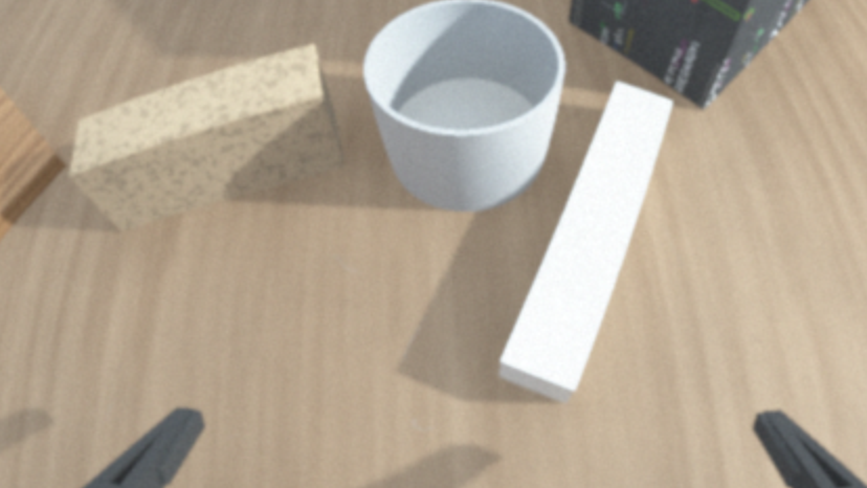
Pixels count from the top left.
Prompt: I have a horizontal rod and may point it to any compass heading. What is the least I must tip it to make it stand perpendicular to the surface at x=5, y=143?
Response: About 90 degrees

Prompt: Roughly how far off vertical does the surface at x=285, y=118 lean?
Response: About 1 degree

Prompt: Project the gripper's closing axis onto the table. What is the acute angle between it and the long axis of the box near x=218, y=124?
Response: About 16 degrees

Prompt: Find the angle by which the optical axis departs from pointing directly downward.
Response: About 29 degrees

